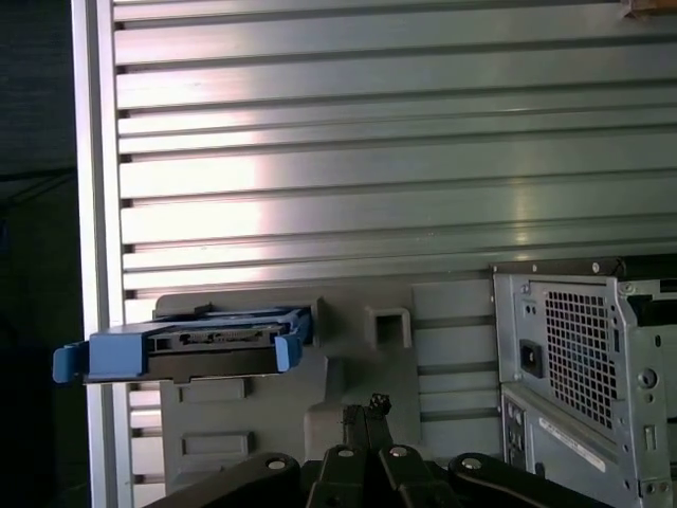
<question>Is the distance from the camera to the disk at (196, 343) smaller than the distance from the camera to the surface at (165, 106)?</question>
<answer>yes</answer>
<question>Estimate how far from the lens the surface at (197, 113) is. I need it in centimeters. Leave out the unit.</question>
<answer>36.2</answer>
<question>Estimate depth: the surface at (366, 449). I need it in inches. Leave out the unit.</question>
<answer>4.7</answer>
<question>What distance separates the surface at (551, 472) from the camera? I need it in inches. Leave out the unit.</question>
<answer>10.6</answer>
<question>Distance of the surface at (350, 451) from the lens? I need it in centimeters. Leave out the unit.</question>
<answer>11.3</answer>
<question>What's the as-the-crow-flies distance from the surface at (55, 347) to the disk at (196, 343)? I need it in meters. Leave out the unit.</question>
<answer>1.187</answer>
